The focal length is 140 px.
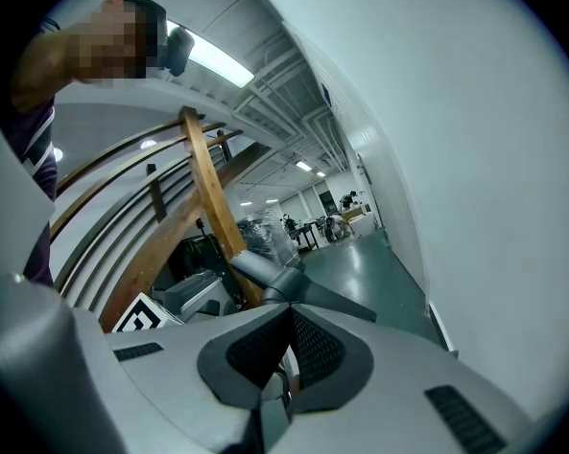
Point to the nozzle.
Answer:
(272,279)

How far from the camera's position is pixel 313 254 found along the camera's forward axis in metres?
3.105

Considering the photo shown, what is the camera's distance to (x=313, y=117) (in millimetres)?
2043

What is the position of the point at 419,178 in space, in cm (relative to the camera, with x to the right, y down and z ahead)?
(43.0, -16.0, 34.3)

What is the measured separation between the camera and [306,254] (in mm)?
3322

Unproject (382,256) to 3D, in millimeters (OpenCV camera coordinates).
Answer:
(1164, 345, 1490)

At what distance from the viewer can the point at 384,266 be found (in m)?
1.252

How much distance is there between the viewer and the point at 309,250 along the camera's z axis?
11.395 ft

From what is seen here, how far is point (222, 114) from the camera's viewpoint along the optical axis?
1477 millimetres

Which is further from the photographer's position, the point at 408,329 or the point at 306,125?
the point at 306,125

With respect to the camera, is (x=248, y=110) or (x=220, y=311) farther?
(x=248, y=110)

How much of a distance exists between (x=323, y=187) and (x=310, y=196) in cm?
54.2

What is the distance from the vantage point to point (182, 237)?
958mm

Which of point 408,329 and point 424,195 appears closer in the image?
point 424,195

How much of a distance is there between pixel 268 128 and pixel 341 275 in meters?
2.734

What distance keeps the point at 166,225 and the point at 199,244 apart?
23.34 inches

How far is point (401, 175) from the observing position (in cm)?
48.4

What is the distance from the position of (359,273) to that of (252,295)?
1.124m
